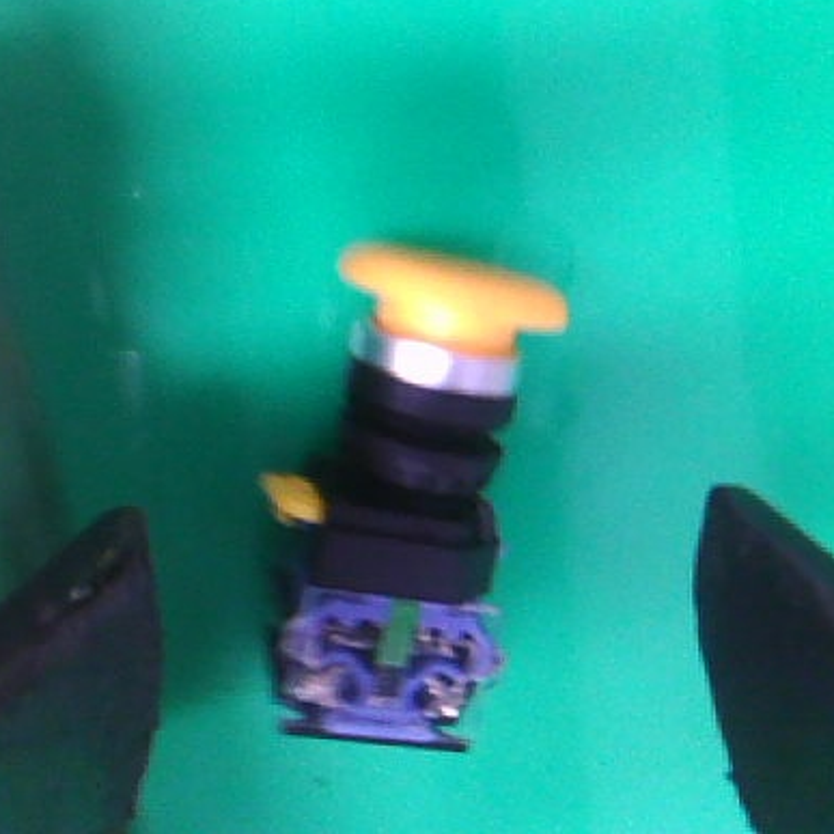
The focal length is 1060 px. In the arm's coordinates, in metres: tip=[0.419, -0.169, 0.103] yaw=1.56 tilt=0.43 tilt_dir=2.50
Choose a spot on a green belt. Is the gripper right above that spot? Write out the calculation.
Green belt: at (770, 123)
Going straight down, the gripper lands at: (351, 486)
Gap right in the picture ≈ 0.092 m
Gap up in the picture ≈ 0.062 m
Picture right, in the arm's axes = (cos(yaw), sin(yaw)) = (cos(1.56), sin(1.56)) = (0.011, 1.000)
Picture up, in the arm's axes = (-sin(yaw), cos(yaw)) = (-1.000, 0.011)
Move = gap right × picture right + gap up × picture up = 0.092 × (0.011, 1.000) + 0.062 × (-1.000, 0.011) = (-0.061, 0.093) m
Target = tip + move = (0.419, -0.169) + (-0.061, 0.093) = (0.358, -0.076) m
Length of the move = √((-0.061)² + 0.093²) = 0.111 m
Lined up (within 0.02 m)? 0.111 ≥ 0.02, so no
